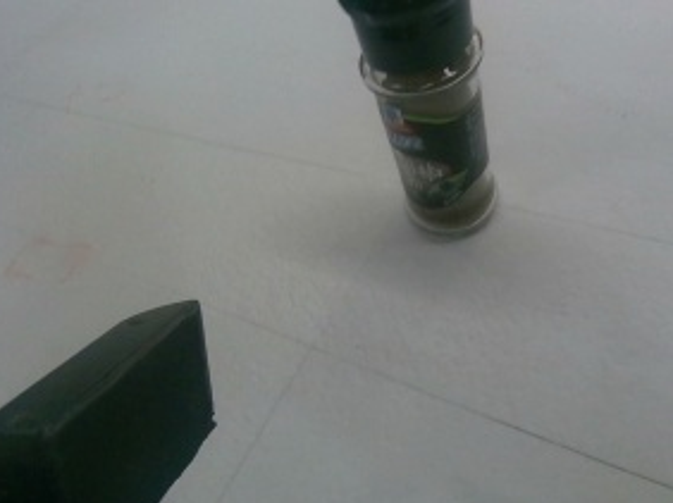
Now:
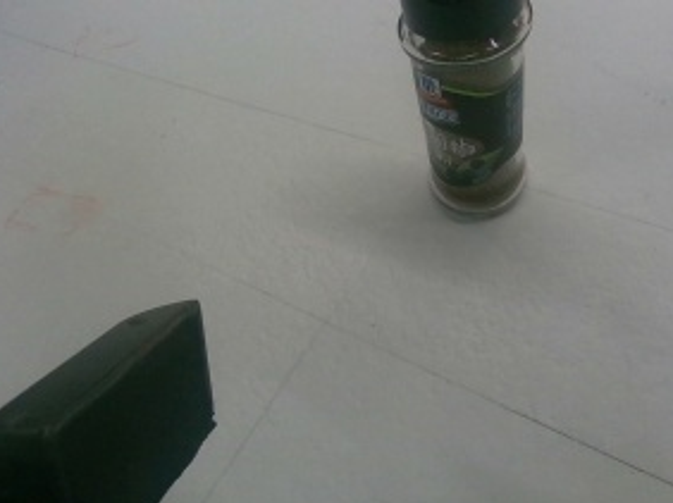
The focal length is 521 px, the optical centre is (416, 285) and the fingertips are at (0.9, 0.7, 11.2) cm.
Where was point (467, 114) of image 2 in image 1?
[430, 139]
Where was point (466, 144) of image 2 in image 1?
[433, 168]
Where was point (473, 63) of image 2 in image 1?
[432, 92]
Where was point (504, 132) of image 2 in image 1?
[468, 154]
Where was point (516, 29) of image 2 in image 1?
[469, 57]
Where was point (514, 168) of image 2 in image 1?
[483, 187]
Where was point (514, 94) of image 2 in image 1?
[473, 117]
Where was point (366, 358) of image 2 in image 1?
[352, 379]
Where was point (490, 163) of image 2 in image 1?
[459, 184]
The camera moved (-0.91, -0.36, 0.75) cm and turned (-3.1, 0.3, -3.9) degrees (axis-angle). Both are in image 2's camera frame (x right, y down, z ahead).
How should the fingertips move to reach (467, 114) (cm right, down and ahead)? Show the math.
Same point in image 1: (430, 139)
Lens distortion: small
Corrected for the turn = (430, 139) rotated by (3.1, -0.3, 3.9) degrees = (439, 109)
Shift in x = 439 - 467 = -28 px
Pixels from centre = 439 - 416 = 23 px
Depth = (focal length * move right - pixels from centre * move ahead) / shift = (521 * (-0.91) - 23 * 0.75) / (-28) = (-474.11 - 17.25) / (-28) = -491.36 / (-28) = 17.5 cm
Right of the camera = (x - centre x) * depth / focal length = (467 - 416) * 17.5 / 521 = 1.7 cm
Down from the camera = (y - centre y) * depth / focal length = (114 - 285) * 17.5 / 521 = -5.7 cm
From the fingertips = (right, down, depth) - fingertips = (1.7, -5.7, 17.5) - (0.9, 0.7, 11.2) = (0.8, -6.4, 6.3) cm
Would closing now pinch that exact spot? no
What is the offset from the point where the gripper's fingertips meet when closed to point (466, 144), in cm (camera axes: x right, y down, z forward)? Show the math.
Same point in image 1: (433, 168)
Lens distortion: small
Corrected for the turn = (433, 168) rotated by (3.1, -0.3, 3.9) degrees = (439, 139)
Shift in x = 439 - 466 = -27 px
Pixels from centre = 439 - 416 = 23 px
Depth = (focal length * move right - pixels from centre * move ahead) / shift = (521 * (-0.91) - 23 * 0.75) / (-27) = (-474.11 - 17.25) / (-27) = -491.36 / (-27) = 18.2 cm
Right of the camera = (x - centre x) * depth / focal length = (466 - 416) * 18.2 / 521 = 1.7 cm
Down from the camera = (y - centre y) * depth / focal length = (144 - 285) * 18.2 / 521 = -4.9 cm
From the fingertips = (right, down, depth) - fingertips = (1.7, -4.9, 18.2) - (0.9, 0.7, 11.2) = (0.8, -5.6, 7.0) cm
Would closing now pinch that exact spot? no
